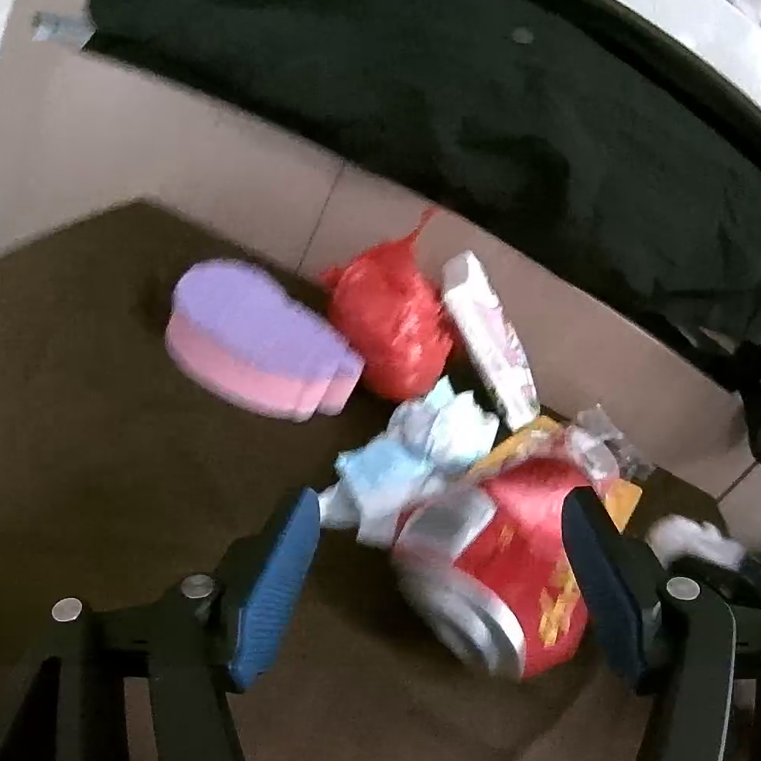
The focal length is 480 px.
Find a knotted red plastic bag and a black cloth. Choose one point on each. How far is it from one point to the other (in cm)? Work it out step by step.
Knotted red plastic bag: pixel (387, 309), depth ~ 25.1 cm
Black cloth: pixel (503, 97), depth ~ 26.1 cm
Difference in the image plane ~ 15.3 cm
Depth difference = 26.1 - 25.1 = 1.0 cm
Distance = sqrt(difference in the image plane**2 + depth difference**2) = sqrt(15.3**2 + 1.0**2) = 15.3 cm
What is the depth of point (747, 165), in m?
0.266
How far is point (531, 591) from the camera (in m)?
0.154
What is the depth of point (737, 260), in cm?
29.2
